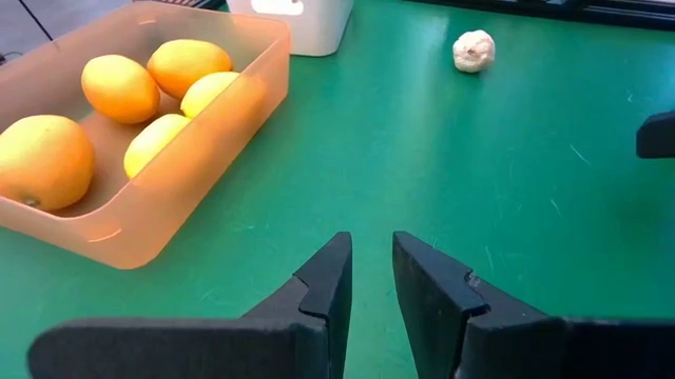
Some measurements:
Prompt: Identify the one closer to the camera: point (294, 32) or point (422, 174).
Response: Point (422, 174)

Prompt: Identify the one closer to the camera: point (80, 266) or point (571, 167).
Response: Point (80, 266)

Prompt: Identify the one closer to the camera: point (383, 185) or point (127, 56).
Response: Point (383, 185)

Prompt: Estimate the camera's range to point (652, 290). In inches, please.
Response: 8.5 inches

Prompt: How far do you reckon point (422, 174) is from point (383, 185), in inches?
Response: 1.4 inches

Prompt: What distance separates point (80, 266) from point (652, 290), in inches?
Response: 14.6 inches

Prompt: What's the distance between point (571, 167) and point (294, 32), in inches?
Response: 12.4 inches

